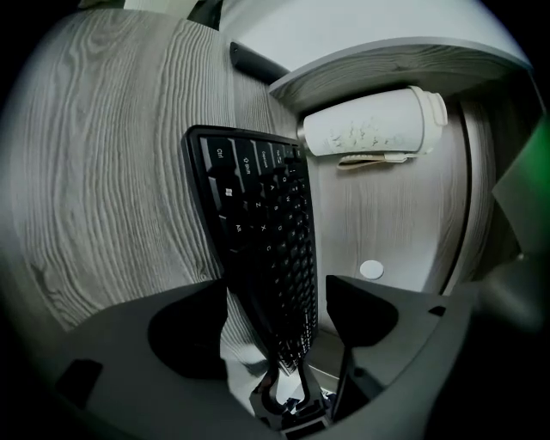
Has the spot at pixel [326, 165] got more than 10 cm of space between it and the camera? yes
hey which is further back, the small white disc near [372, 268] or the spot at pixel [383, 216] small white disc near [372, 268]
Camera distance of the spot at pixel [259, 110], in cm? 11.8
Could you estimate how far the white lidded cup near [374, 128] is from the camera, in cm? 11.3
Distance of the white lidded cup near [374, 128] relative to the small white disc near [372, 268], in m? 0.260
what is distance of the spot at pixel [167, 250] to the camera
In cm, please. 7.0
